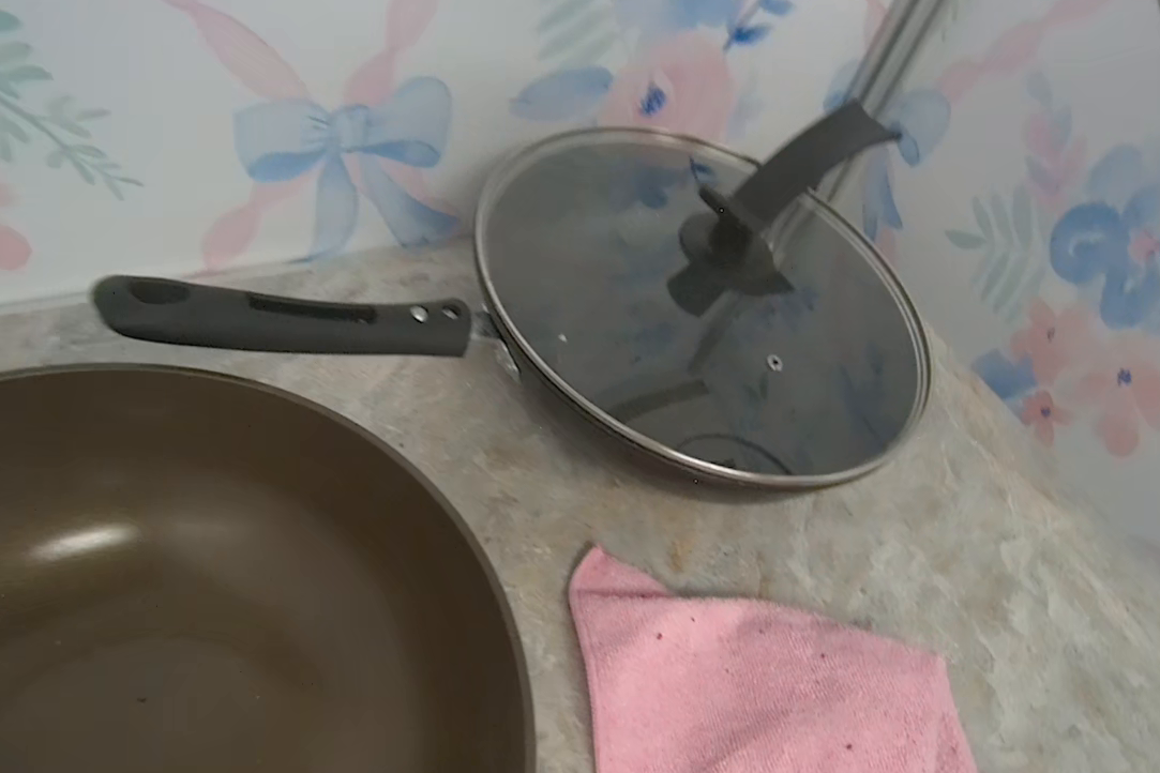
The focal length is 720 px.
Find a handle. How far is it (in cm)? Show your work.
Location: (176, 312)
Edges: (94, 306), (471, 333)
Span in pixels = √((471 − 94)² + (333 − 306)²) = 378 px
Actual span ≈ 16.8 cm
Depth = focal length × actual span ÷ span in pixels = 720 × 16.8 ÷ 378 = 32.0 cm
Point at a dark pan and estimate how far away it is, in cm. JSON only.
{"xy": [62, 624], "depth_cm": 32.4}
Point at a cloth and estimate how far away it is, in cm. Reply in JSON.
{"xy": [783, 758], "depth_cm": 37.5}
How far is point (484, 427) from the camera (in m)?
0.47
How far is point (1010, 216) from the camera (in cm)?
66.6
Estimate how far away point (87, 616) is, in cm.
33.0
